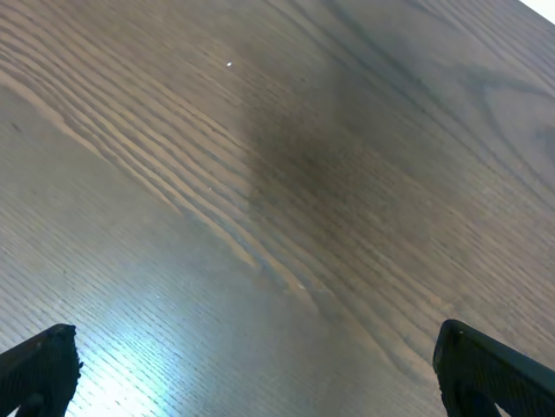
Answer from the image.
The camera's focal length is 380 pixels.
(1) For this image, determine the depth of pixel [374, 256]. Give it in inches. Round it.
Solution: Around 13in.
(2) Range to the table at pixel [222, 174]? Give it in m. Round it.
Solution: Looks like 0.31m.
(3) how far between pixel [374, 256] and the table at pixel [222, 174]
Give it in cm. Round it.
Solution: I'd say 14cm.
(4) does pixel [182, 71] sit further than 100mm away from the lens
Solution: yep
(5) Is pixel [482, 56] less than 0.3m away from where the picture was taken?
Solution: nope
